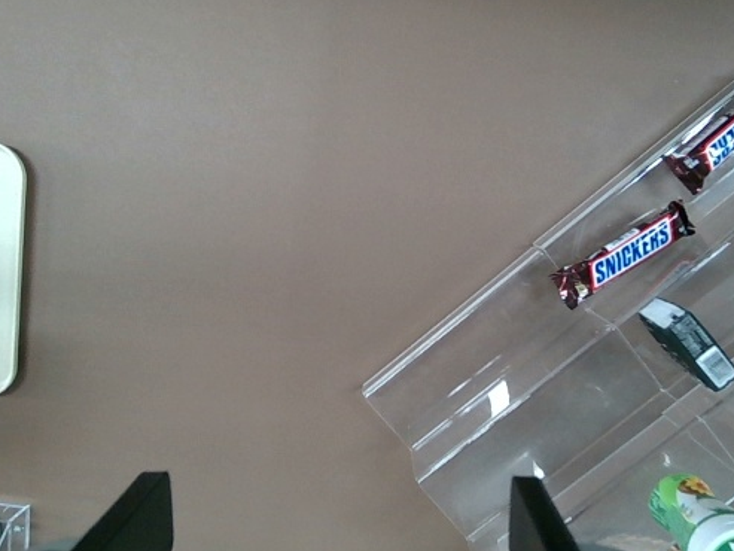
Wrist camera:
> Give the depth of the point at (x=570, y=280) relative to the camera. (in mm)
about 526 millimetres
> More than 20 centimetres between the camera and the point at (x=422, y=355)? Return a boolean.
true
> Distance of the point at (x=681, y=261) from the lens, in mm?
about 563 millimetres
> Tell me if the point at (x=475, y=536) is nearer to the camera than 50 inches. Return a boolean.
true
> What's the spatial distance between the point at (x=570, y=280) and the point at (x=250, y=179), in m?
about 0.33 metres
